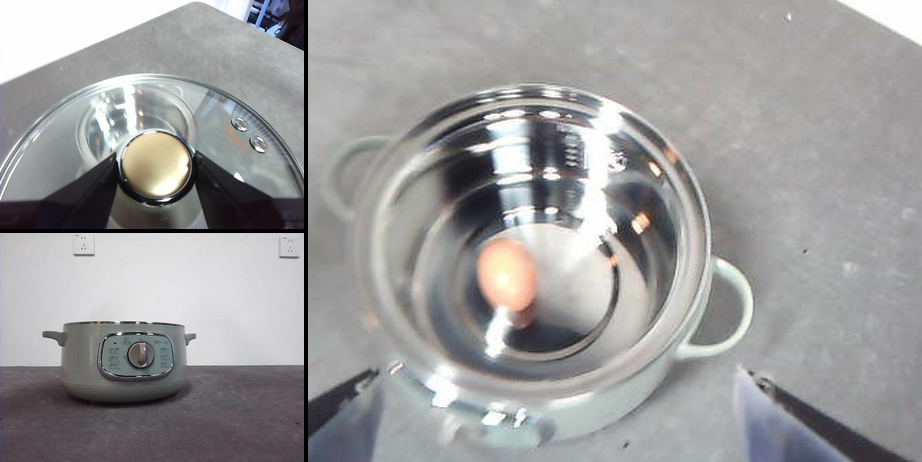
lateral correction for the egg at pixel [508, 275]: 4.5 cm to the left
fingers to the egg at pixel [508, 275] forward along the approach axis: 29.4 cm
